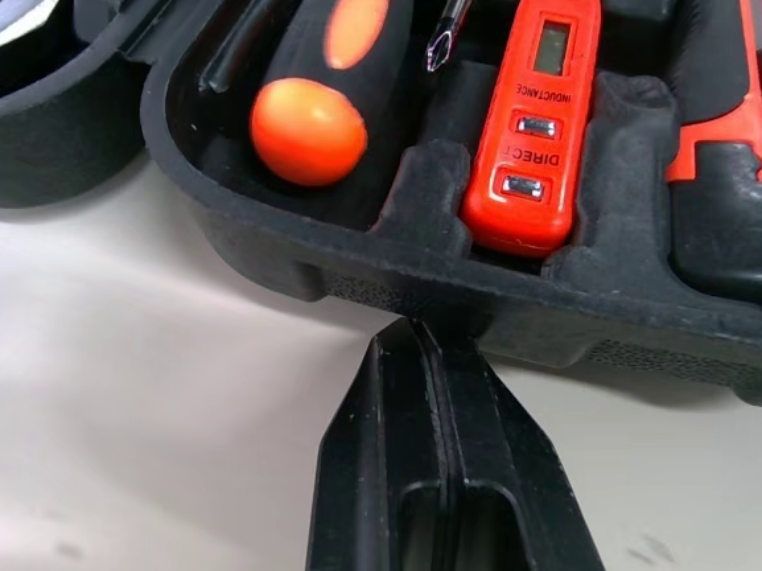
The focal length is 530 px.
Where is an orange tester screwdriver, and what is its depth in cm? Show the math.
Location: (330, 77)
Edge pixels: (272, 60), (388, 98)
Size in the image = sqrt((388 - 272)^2 + (98 - 60)^2) = 122 px
True size: about 2.5 cm
Distance from the camera = focal length * true size / size in the image = 530 * 2.5 / 122 = 10.9 cm
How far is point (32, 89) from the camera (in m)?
0.09
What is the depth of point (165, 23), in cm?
10.5
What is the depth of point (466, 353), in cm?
7.4
